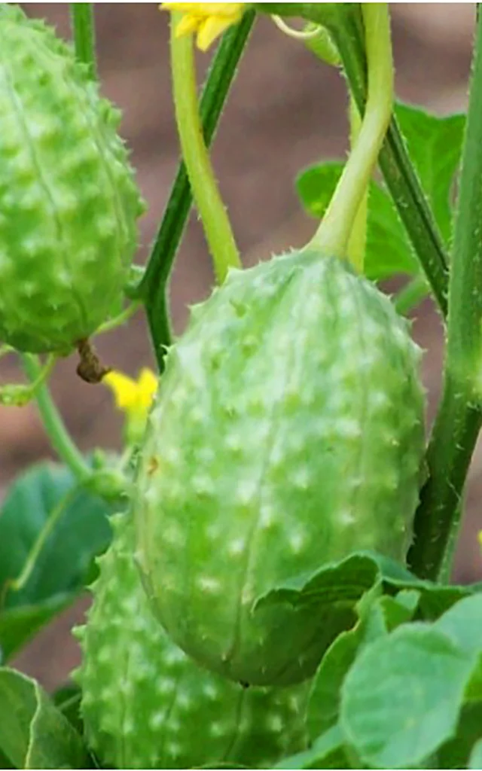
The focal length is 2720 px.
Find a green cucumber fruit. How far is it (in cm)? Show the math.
Position in the image: (276, 458)
Endpoints: (217, 671), (334, 260)
Apparent size = sqrt((334 - 217)^2 + (671 - 260)^2) = 427 px
Physical size ≈ 5.1 cm
Depth = focal length * physical size / apparent size = 2720 * 5.1 / 427 = 32.5 cm
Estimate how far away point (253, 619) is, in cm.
32.7
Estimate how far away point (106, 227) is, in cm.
36.8
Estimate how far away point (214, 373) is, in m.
0.330
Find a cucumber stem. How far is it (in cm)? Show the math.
Position in the image: (200, 156)
Endpoints: (172, 13), (224, 279)
Apparent size = sqrt((224 - 172)^2 + (279 - 13)^2) = 271 px
Physical size ≈ 3.7 cm
Depth = focal length * physical size / apparent size = 2720 * 3.7 / 271 = 37.1 cm
